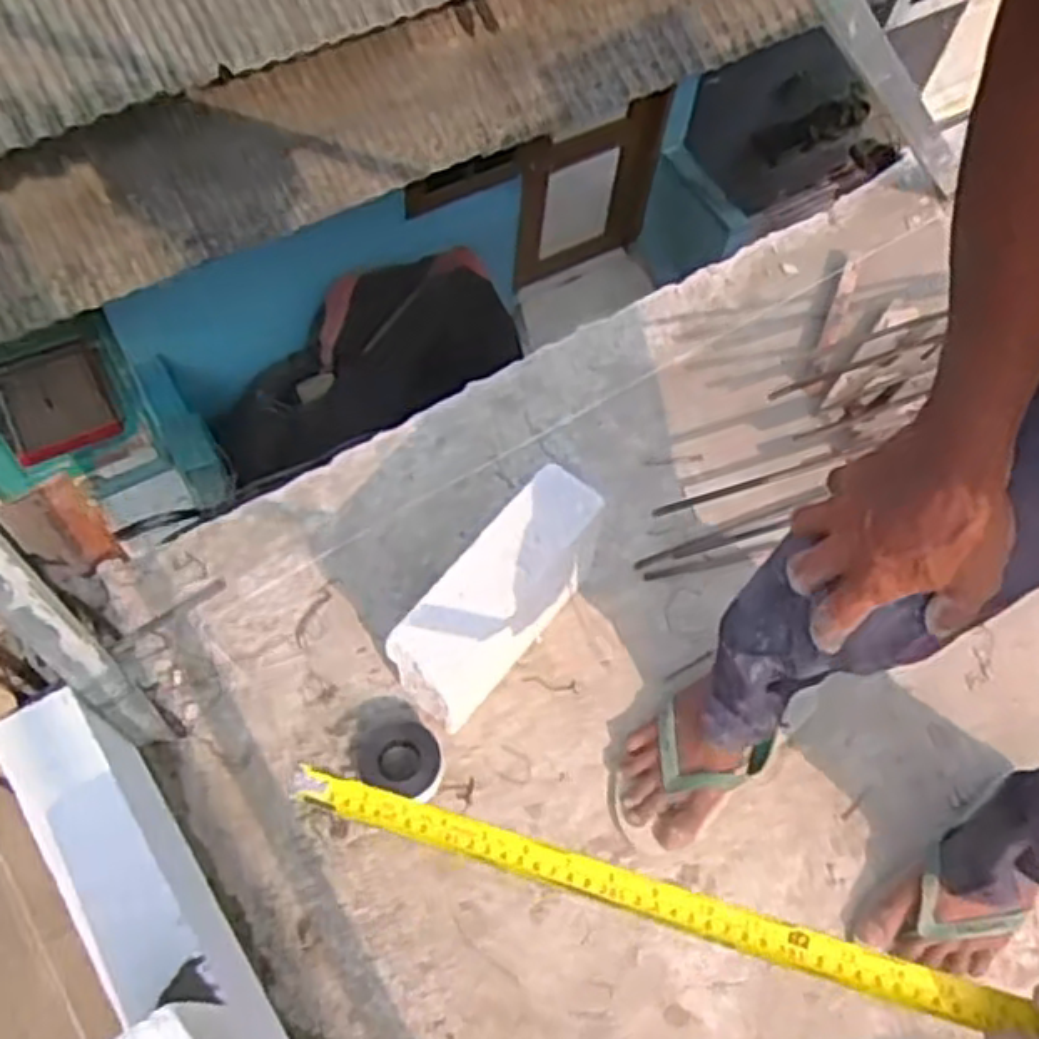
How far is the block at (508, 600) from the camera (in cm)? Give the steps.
Edges: (593, 487), (409, 698)
True size ≈ 29.0 cm
Size in the image = sqrt((593 - 409)^2 + (698 - 487)^2) = 280 px
Focal length ≈ 1040 px
Depth = focal length * true size / size in the image = 1040 * 29.0 / 280 = 107.7 cm
